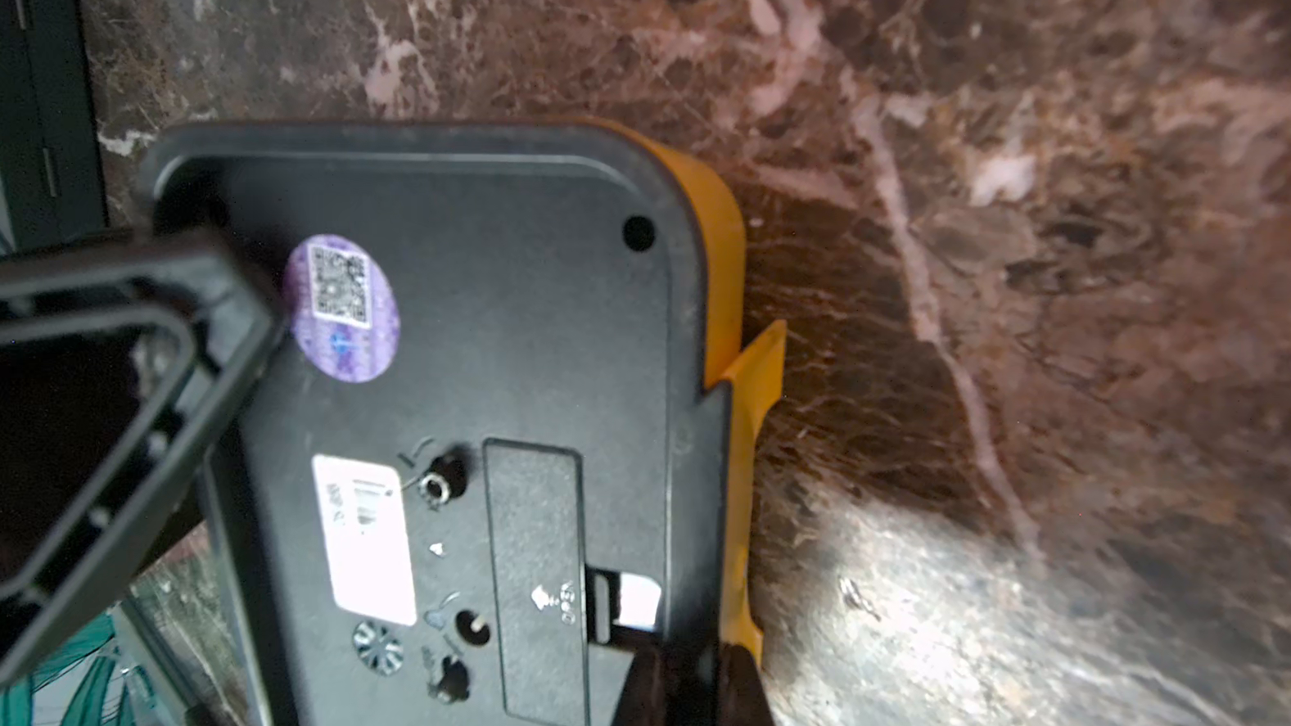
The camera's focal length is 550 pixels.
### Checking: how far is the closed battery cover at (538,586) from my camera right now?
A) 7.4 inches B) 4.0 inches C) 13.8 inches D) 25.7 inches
B) 4.0 inches

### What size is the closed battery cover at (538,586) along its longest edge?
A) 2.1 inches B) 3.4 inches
A) 2.1 inches

